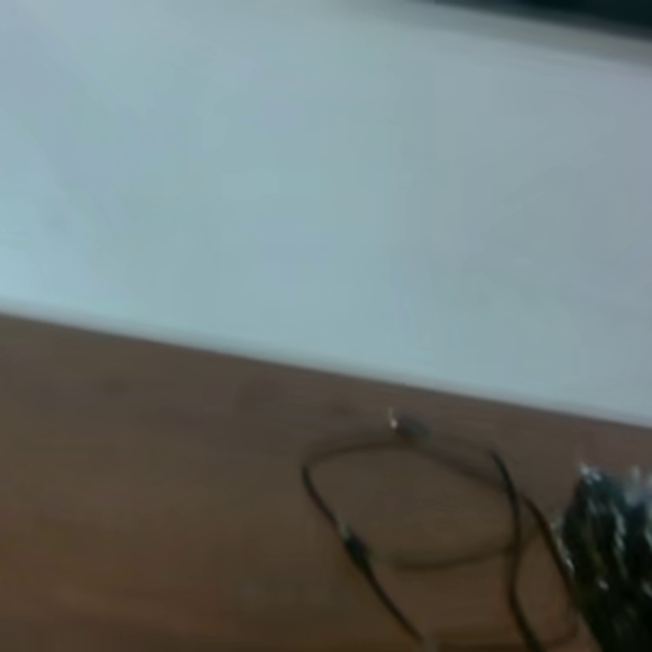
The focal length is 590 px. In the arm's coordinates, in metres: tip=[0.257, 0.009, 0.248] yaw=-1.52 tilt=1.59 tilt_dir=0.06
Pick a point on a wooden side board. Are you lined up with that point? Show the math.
Wooden side board: pixel (122, 442)
Going straight down, the gripper lands: below the picture
Error right in the picture ~ -0.084 m
Error up in the picture ~ 0.343 m
Picture right, in the arm's axes = (cos(yaw), sin(yaw)) = (cos(-1.52), sin(-1.52)) = (0.051, -0.999)
Picture up, in the arm's axes = (-sin(yaw), cos(yaw)) = (0.999, 0.051)
Move = error right * picture right + error up * picture up = -0.084 * (0.051, -0.999) + 0.343 * (0.999, 0.051) = (0.338, 0.101) m
Target = tip + move = (0.257, 0.009) + (0.338, 0.101) = (0.595, 0.110) m
Length of the move = sqrt(0.338**2 + 0.101**2) = 0.353 m
Lined up (within 0.02 m)? 0.353 >= 0.02, so no
